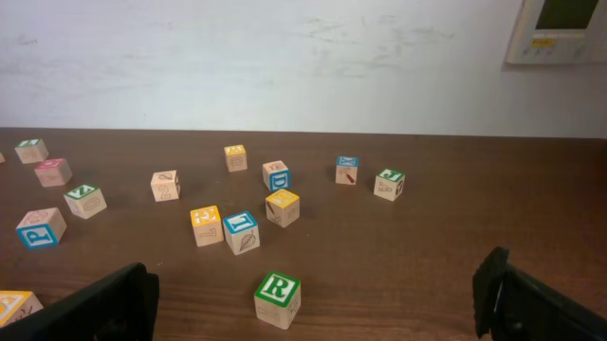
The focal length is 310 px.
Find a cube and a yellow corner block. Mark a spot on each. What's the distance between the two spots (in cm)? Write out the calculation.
Cube: at (241, 228), depth ≈ 32.7 cm
Yellow corner block: at (205, 216), depth ≈ 34.4 cm
Difference in the image plane ≈ 4.5 cm
Depth difference = 34.4 - 32.7 = 1.7 cm
Total distance = √(difference in the image plane² + depth difference²) = √(4.5² + 1.7²) = 4.8 cm
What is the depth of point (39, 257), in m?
0.332
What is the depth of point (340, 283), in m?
0.301
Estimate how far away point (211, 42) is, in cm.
54.8
